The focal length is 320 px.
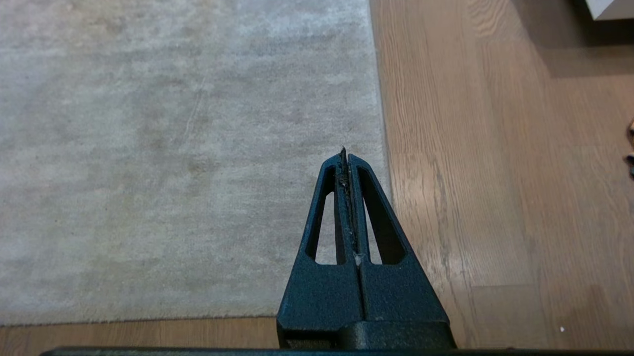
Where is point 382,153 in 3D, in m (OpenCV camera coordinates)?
(0.154, -0.074, 0.740)

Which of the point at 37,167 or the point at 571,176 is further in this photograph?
the point at 37,167

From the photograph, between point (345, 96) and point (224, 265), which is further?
point (345, 96)

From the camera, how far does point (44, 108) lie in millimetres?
814

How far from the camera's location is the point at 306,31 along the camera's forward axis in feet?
2.820

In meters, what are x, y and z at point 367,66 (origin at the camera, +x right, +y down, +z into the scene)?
(0.131, -0.307, 0.816)

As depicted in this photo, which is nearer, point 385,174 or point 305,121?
point 385,174

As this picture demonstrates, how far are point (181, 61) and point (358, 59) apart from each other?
47.2 cm

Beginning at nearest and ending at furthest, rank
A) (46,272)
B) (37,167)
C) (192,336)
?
(192,336) → (46,272) → (37,167)

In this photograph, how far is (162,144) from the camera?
0.772m

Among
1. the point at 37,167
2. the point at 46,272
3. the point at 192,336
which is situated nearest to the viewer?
the point at 192,336

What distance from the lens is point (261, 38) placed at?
0.858 m

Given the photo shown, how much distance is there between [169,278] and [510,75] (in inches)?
37.34

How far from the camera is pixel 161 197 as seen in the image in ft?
2.408

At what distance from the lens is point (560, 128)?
0.747 meters

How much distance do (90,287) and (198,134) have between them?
1.345 ft

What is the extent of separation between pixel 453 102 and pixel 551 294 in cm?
47.0

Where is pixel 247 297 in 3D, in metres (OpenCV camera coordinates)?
(-0.142, 0.233, 0.654)

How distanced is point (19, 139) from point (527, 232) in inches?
48.07

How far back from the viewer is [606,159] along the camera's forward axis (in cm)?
71.7

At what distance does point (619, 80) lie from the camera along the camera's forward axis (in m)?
0.782

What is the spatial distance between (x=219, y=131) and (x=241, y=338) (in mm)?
470

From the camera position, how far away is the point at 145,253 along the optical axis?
2.298 feet
